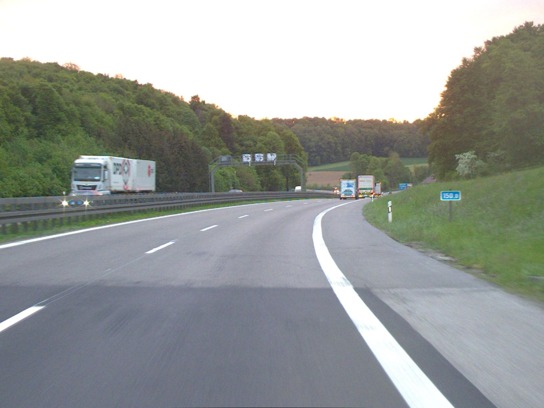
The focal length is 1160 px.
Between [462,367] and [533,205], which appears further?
[533,205]

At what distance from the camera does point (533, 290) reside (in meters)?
16.5

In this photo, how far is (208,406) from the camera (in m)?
8.35

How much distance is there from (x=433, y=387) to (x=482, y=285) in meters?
9.55

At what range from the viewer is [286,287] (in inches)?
716

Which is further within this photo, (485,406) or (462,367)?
(462,367)

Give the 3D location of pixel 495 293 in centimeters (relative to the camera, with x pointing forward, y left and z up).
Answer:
(1681, -323, -129)

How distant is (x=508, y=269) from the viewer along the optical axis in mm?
19764

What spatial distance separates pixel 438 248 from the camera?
29237mm

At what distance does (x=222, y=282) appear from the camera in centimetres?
1897

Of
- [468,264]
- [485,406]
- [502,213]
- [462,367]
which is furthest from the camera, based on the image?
[502,213]

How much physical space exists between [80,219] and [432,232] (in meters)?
14.4

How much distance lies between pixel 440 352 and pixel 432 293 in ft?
20.0

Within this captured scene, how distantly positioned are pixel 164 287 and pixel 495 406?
33.9 feet

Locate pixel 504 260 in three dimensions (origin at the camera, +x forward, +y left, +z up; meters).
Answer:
(20.49, -4.07, -0.99)

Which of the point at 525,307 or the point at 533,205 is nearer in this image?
the point at 525,307

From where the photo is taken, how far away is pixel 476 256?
77.1 feet

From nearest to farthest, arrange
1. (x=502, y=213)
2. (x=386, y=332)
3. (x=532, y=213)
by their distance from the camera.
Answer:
(x=386, y=332), (x=532, y=213), (x=502, y=213)

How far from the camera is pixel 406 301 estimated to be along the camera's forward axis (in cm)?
1594

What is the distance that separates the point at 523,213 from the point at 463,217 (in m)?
5.91

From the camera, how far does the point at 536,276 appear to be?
17.2 metres

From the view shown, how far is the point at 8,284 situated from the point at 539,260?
8.60m

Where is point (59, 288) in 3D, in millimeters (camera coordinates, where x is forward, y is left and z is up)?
(17703, 3228, -1277)
